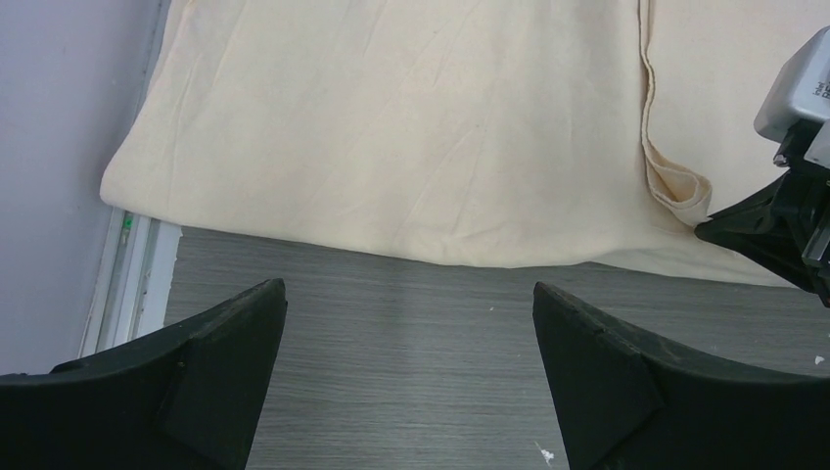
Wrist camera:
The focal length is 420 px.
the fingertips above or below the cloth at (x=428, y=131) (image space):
Below
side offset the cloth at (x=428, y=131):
Right: 1.5cm
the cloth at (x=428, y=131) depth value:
38.6cm
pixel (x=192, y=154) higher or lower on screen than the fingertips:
Higher
